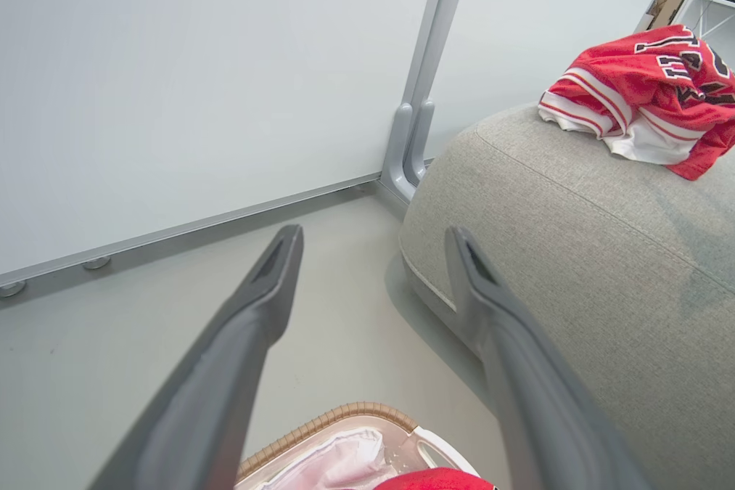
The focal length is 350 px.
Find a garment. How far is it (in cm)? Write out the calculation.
Position in the image: (645, 91)
Edge pixels: (591, 48), (710, 166)
Span in pixels = √((710 - 591)² + (166 - 48)²) = 168 px
Actual span ≈ 18.1 cm
Distance from the camera = focal length · actual span / span in pixels = 350 · 18.1 / 168 = 37.7 cm
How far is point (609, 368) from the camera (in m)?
0.342
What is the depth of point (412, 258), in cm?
52.3
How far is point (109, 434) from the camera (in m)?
0.386
